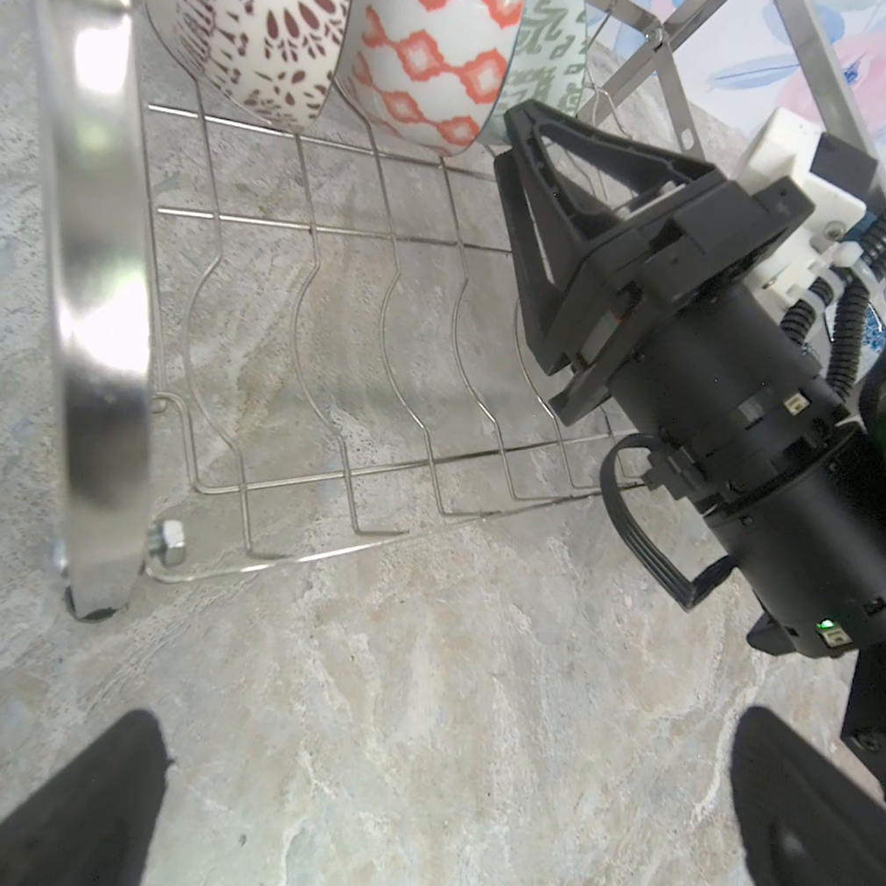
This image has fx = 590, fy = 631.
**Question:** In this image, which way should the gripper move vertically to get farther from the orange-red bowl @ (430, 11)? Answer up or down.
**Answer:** down

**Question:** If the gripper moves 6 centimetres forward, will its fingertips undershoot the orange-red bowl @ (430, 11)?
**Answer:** yes

